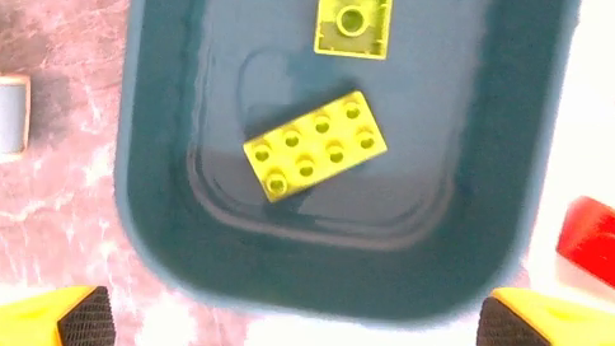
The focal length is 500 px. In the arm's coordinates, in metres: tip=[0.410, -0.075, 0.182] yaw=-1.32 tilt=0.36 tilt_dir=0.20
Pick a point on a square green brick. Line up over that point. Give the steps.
Square green brick: at (352, 26)
Going straight down, the gripper lands at: (292, 168)
Offset right in the image ~ 0.029 m
Offset up in the image ~ 0.067 m
Image right, in the arm's axes = (cos(yaw), sin(yaw)) = (cos(-1.32), sin(-1.32)) = (0.248, -0.969)
Image up, in the arm's axes = (-sin(yaw), cos(yaw)) = (0.969, 0.248)
Move = offset right * image right + offset up * image up = 0.029 * (0.248, -0.969) + 0.067 * (0.969, 0.248) = (0.072, -0.011) m
Target = tip + move = (0.410, -0.075) + (0.072, -0.011) = (0.482, -0.086) m
Length of the move = sqrt(0.072**2 + (-0.011)**2) = 0.073 m
Lined up before moving (within 0.02 m)? 0.073 >= 0.02, so no
